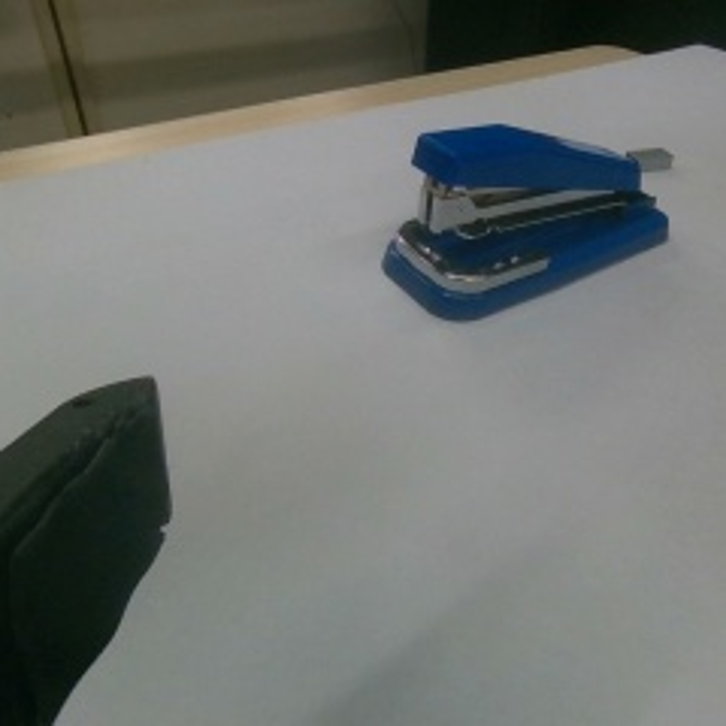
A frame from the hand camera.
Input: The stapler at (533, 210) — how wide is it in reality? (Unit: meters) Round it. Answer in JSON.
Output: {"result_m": 0.07}
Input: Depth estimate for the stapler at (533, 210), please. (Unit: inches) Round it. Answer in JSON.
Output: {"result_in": 11}
